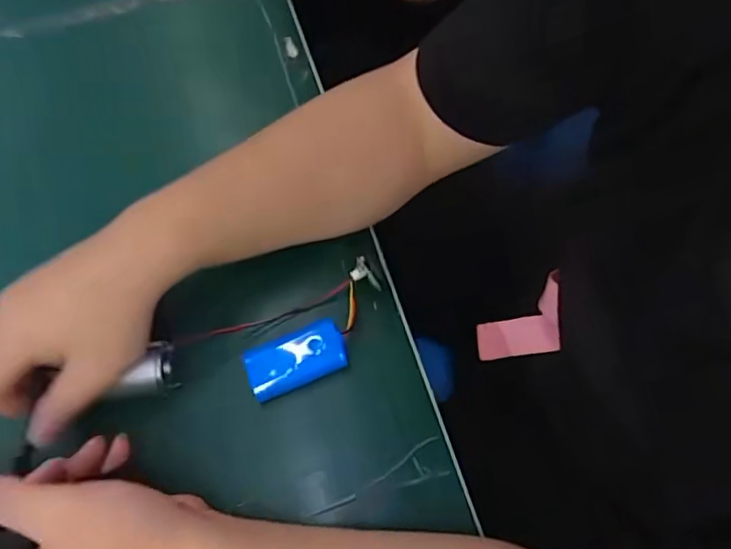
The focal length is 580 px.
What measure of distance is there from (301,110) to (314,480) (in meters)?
0.247

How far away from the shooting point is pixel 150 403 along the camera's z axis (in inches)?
15.00

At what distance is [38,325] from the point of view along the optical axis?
1.075 feet

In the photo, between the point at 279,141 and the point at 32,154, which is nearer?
the point at 279,141

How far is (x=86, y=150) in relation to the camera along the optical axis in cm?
59.7

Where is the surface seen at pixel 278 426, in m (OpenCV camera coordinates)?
(-0.059, 0.102, 0.394)

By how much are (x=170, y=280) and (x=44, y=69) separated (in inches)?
12.41

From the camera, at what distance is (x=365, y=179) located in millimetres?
396

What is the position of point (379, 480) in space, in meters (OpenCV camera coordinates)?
(0.009, 0.133, 0.377)

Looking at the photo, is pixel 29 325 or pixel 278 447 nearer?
pixel 29 325

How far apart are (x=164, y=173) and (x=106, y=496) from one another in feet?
1.389

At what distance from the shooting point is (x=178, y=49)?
0.571m

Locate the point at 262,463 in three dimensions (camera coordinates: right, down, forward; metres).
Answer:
(-0.068, 0.124, 0.382)

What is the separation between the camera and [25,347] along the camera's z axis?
0.326 meters

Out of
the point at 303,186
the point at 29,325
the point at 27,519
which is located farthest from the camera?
the point at 303,186

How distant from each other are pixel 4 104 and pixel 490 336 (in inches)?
19.44

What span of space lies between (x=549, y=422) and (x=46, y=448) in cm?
36.9

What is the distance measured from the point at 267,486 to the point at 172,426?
0.074 meters

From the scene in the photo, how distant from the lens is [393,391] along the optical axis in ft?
1.324

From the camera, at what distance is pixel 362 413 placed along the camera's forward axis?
39.9 cm

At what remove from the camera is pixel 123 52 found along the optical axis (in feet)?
1.816

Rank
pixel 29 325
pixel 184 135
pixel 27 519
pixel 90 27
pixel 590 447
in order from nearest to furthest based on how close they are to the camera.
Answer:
pixel 27 519, pixel 29 325, pixel 590 447, pixel 90 27, pixel 184 135

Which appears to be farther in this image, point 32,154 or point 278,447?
point 32,154
